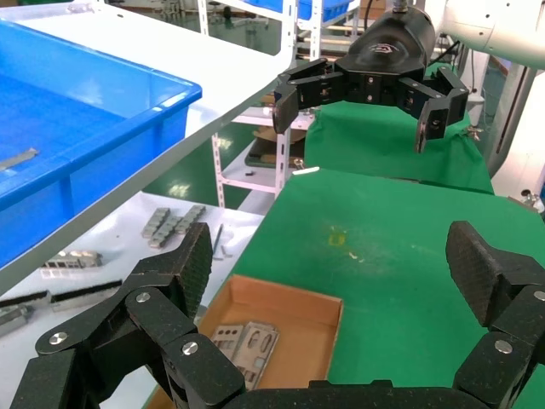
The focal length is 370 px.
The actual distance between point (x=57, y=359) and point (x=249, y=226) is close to 88.4 cm.
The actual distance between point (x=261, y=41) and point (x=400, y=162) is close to 420.2 cm.
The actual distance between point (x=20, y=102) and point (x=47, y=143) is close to 10.7 cm.
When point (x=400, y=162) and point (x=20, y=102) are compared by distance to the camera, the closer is point (x=20, y=102).
